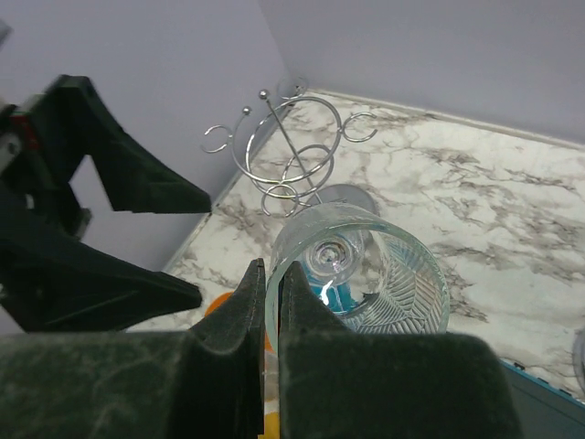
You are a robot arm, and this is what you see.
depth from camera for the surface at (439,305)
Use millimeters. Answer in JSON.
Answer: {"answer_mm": 158}
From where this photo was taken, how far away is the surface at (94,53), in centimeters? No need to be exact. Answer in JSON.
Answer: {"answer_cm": 54}
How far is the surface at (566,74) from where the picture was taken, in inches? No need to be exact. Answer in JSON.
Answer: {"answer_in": 20}
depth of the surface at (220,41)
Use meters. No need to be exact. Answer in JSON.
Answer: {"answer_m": 0.71}
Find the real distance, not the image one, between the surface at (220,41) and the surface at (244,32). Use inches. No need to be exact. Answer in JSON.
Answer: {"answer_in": 3}
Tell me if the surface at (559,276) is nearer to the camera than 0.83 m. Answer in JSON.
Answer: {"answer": true}
